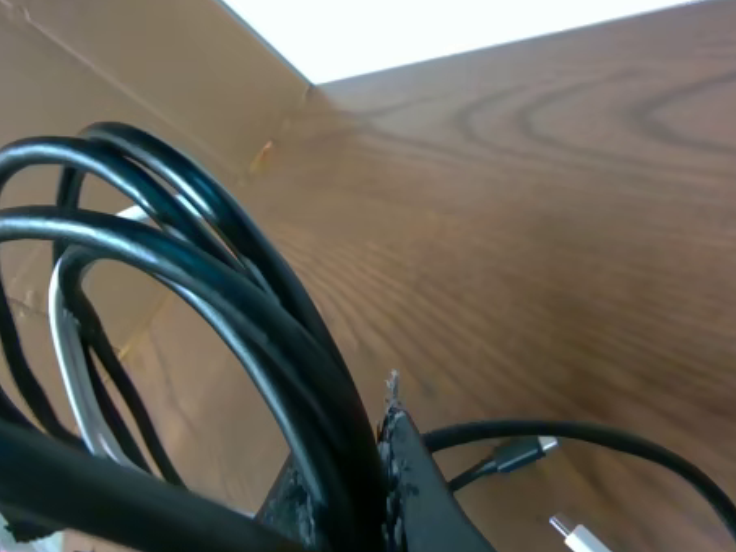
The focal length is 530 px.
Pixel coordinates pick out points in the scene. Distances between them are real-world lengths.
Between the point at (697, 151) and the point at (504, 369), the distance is 18 cm.
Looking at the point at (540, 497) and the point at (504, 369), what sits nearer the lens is the point at (540, 497).
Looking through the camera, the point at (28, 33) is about 75 cm away.
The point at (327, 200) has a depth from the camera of 66 cm.
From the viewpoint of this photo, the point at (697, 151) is 32 cm away.
